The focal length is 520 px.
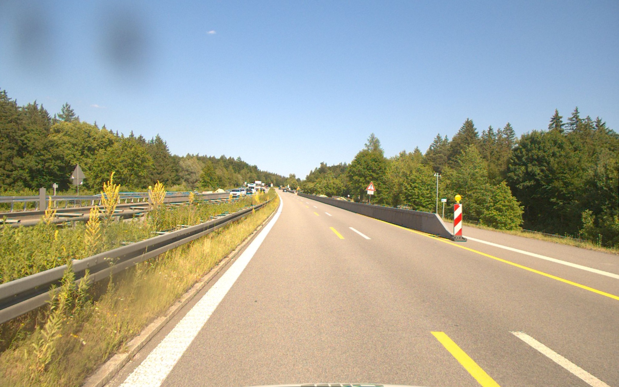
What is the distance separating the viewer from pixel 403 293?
810 centimetres

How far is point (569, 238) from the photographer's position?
18319 millimetres

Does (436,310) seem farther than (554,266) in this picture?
No

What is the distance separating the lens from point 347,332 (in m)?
5.76

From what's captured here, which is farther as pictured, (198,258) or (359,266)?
(359,266)

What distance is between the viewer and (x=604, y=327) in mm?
6084

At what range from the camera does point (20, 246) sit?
17.3 ft

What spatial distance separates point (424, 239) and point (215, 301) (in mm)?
11610

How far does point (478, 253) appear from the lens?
13455mm

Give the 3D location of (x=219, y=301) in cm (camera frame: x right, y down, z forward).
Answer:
(-136, 151, 744)

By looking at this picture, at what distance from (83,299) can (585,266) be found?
33.7ft

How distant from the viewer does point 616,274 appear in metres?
10.2

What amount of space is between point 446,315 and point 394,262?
193 inches

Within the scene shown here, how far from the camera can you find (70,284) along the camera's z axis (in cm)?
487

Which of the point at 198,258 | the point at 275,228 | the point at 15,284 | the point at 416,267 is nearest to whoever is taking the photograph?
the point at 15,284

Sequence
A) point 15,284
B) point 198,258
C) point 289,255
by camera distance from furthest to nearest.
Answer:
point 289,255
point 198,258
point 15,284

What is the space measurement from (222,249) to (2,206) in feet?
85.5

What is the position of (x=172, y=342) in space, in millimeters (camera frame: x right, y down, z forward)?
(-1465, 1489, 5364)

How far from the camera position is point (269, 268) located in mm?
10705

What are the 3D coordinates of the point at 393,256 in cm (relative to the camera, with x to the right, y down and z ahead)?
(193, 154, 1269)

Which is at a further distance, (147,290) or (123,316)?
(147,290)

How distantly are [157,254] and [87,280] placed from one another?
10.7 feet

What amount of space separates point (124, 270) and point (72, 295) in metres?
1.96
